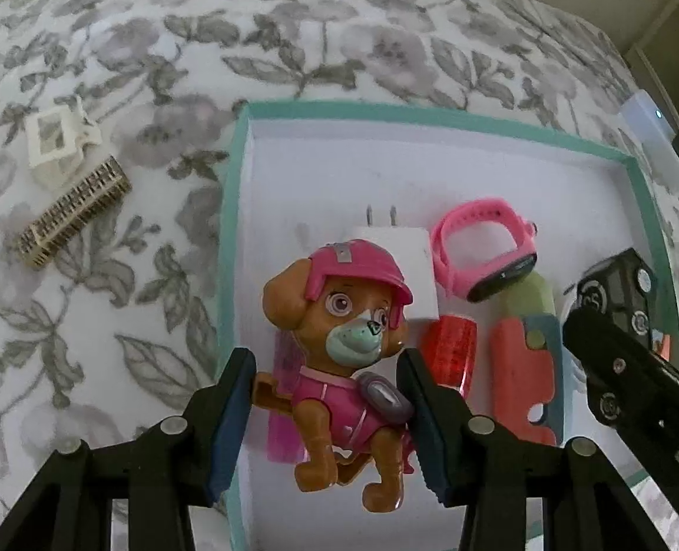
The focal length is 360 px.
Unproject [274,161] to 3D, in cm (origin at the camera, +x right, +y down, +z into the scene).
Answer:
(-3.6, -6.4, 19.3)

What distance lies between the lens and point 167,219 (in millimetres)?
180

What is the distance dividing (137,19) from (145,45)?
0.052m

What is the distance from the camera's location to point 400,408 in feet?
0.313

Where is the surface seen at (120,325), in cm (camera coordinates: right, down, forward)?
(-11.3, 2.7, 16.1)

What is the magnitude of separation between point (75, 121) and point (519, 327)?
27.9 centimetres

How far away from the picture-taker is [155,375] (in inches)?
6.23

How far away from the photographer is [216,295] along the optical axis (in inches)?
6.80

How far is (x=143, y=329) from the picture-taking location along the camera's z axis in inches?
6.42

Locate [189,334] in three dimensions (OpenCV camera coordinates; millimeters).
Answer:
(-73, 30, 166)

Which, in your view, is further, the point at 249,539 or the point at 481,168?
the point at 481,168

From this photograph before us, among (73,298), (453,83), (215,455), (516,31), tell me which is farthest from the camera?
(516,31)

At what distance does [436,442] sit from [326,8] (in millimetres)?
309

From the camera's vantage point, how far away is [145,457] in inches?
2.52

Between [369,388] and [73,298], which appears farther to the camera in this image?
[73,298]

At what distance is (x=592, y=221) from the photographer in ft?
0.703

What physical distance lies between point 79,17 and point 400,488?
0.439 meters

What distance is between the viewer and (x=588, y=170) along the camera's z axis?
22.6 centimetres

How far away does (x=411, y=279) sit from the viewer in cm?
15.6

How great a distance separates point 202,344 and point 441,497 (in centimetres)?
13.3

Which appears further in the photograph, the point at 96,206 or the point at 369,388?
the point at 96,206

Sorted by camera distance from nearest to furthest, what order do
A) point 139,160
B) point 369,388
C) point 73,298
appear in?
point 369,388, point 73,298, point 139,160

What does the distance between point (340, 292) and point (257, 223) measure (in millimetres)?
97
